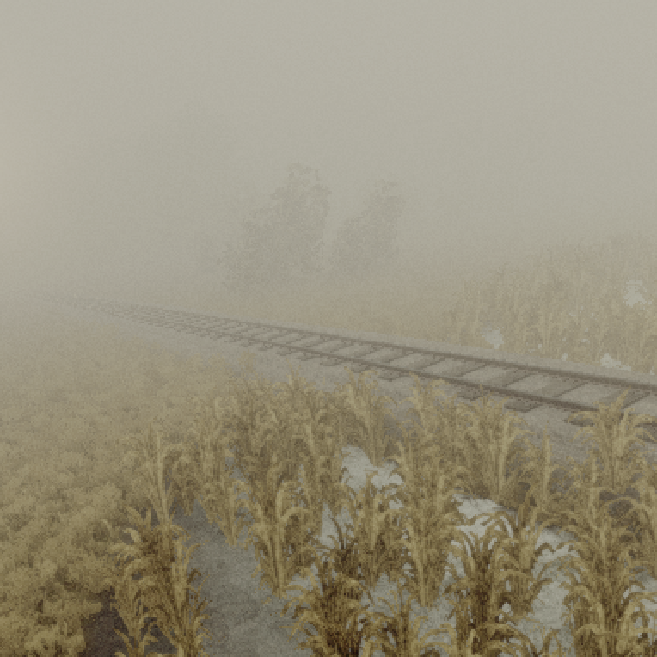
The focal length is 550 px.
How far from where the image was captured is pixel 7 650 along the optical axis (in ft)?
20.5

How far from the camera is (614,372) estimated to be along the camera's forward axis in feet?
43.5

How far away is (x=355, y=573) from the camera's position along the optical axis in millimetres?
6722

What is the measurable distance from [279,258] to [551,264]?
1793cm

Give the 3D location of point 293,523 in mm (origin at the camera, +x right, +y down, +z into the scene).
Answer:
(-522, 2804, 7604)

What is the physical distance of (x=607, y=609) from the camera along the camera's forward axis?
5223 millimetres

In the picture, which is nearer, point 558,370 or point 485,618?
point 485,618

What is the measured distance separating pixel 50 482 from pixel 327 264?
35.0 m

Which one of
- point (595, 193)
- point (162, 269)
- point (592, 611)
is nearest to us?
point (592, 611)

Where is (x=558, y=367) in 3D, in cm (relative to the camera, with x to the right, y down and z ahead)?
(542, 102, 1405)

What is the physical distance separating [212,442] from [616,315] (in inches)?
446

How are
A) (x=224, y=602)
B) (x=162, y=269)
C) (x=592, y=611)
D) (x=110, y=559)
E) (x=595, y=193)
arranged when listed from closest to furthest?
(x=592, y=611) < (x=224, y=602) < (x=110, y=559) < (x=162, y=269) < (x=595, y=193)

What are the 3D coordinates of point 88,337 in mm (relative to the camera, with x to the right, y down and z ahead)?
(-12601, 500, 27549)

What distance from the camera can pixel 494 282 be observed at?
21.0 m

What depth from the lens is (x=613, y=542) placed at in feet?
19.8

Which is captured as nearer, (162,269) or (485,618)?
(485,618)

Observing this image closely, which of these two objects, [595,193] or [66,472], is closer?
[66,472]

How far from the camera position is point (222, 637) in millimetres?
6702
